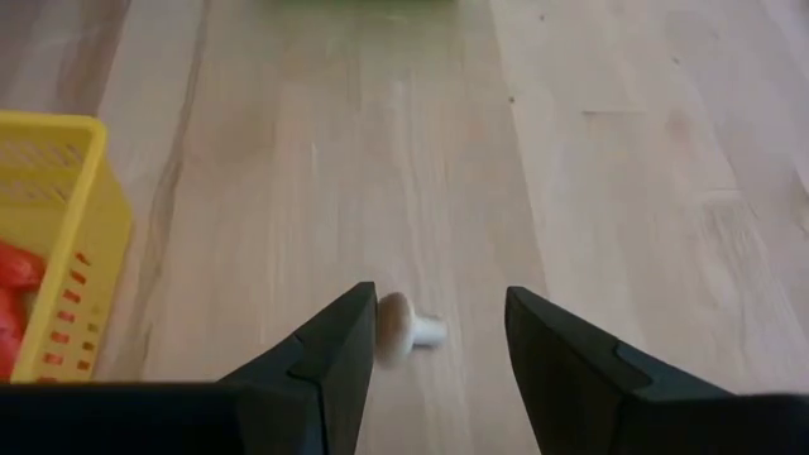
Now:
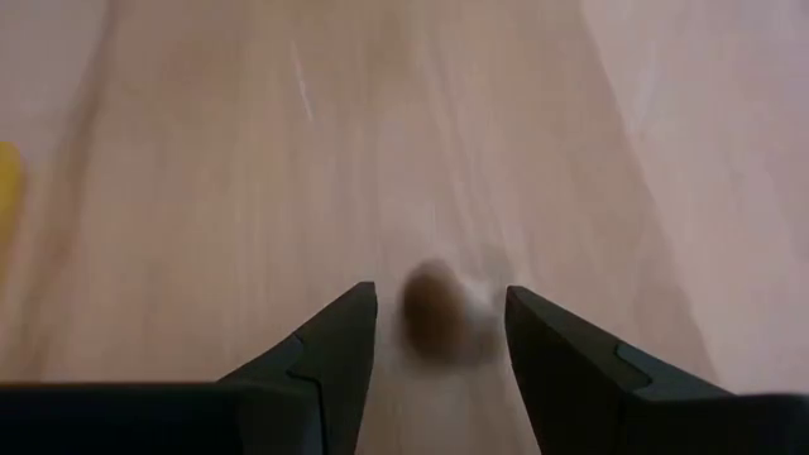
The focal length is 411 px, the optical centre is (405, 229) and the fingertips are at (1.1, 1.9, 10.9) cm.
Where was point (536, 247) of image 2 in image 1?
[463, 286]
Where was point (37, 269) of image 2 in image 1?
[141, 287]
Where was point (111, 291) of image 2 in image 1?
[189, 304]
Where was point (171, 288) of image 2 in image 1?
[227, 303]
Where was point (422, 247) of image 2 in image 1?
[389, 283]
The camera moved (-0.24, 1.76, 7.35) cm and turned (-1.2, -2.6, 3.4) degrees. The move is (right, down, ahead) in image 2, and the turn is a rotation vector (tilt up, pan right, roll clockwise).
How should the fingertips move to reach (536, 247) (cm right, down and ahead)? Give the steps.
Match in image 1: (463, 286)
Lens distortion: small
Without the rotation = (463, 286) rotated by (1.2, 2.6, -3.4) degrees = (485, 274)
Shift in x = 485 − 536 = -51 px
Pixels from centre = 485 − 405 = 80 px
Depth = (focal length × move right − pixels from centre × move ahead) ÷ shift = (411 × (-0.24) − 80 × 7.35) ÷ (-51) = (-98.64 − 588) ÷ (-51) = -686.64 ÷ (-51) = 13.5 cm
Right of the camera = (x − centre x) × depth ÷ focal length = (536 − 405) × 13.5 ÷ 411 = 4.3 cm
Down from the camera = (y − centre y) × depth ÷ focal length = (247 − 229) × 13.5 ÷ 411 = 0.6 cm
From the fingertips = (right, down, depth) − fingertips = (4.3, 0.6, 13.5) − (1.1, 1.9, 10.9) = (3.2, -1.3, 2.6) cm
Between the fingers? no
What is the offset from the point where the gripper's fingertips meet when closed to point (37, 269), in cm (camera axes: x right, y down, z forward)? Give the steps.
Match in image 1: (141, 287)
Lens distortion: small
Without the rotation = (141, 287) rotated by (1.2, 2.6, -3.4) degrees = (171, 291)
Shift in x = 171 − 37 = 134 px
Pixels from centre = 171 − 405 = -234 px
Depth = (focal length × move right − pixels from centre × move ahead) ÷ shift = (411 × (-0.24) − (-234) × 7.35) ÷ 134 = (-98.64 − (-1719.9)) ÷ 134 = 1621.26 ÷ 134 = 12.1 cm
Right of the camera ≈ -11.0 cm
Down from the camera ≈ 1.2 cm
From the fingertips = (right, down, depth) − fingertips = (-11.0, 1.2, 12.1) − (1.1, 1.9, 10.9) = (-12.1, -0.7, 1.2) cm
Between the fingers? no
